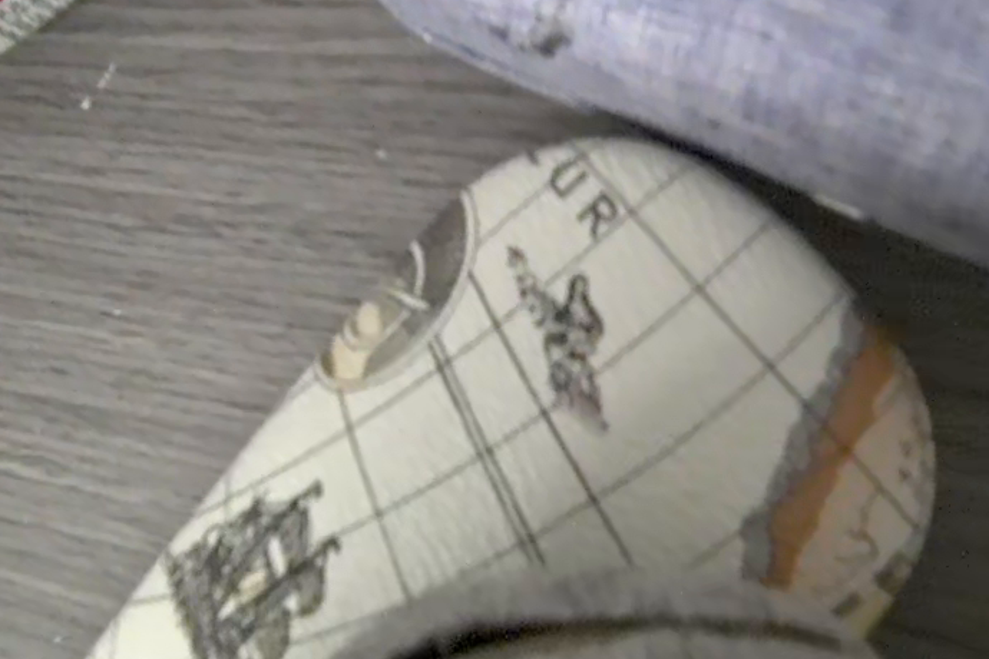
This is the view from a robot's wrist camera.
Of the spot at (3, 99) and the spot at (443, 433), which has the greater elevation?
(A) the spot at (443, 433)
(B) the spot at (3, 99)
A
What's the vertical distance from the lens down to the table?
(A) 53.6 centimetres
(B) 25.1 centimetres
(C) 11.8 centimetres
C
